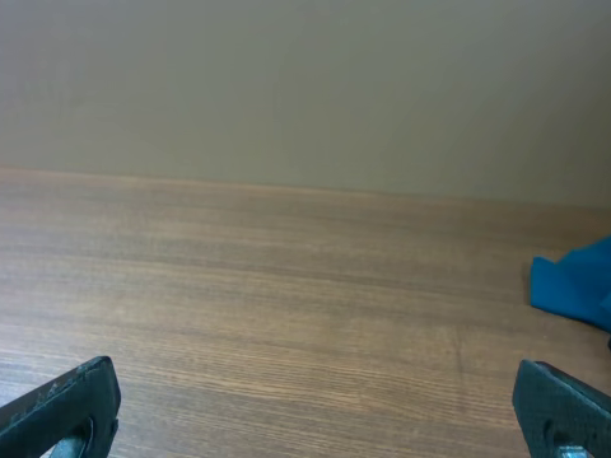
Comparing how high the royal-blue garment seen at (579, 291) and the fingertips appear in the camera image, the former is higher.
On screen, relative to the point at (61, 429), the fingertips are higher.
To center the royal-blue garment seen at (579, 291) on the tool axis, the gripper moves 24.5 cm to the right and 15.1 cm down.
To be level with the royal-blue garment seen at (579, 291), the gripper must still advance 26.6 cm.
